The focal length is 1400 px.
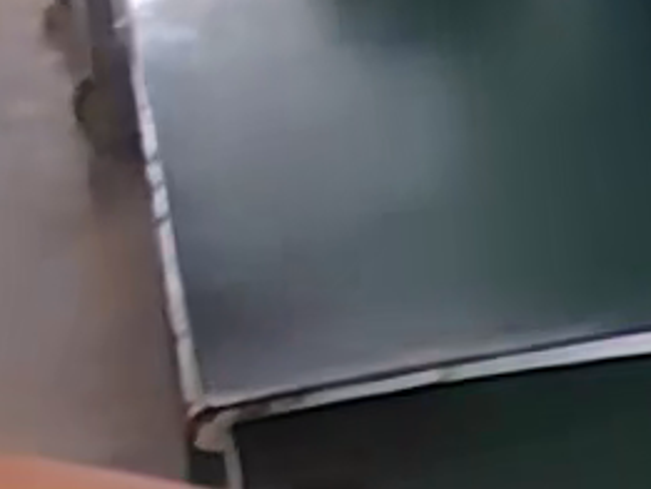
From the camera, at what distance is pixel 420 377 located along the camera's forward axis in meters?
0.557

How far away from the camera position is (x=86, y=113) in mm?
2062

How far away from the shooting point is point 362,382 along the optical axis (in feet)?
1.817

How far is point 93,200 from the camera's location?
2.106 metres

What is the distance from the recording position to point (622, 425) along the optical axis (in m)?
0.572

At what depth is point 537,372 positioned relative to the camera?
0.563m

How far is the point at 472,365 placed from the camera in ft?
1.831
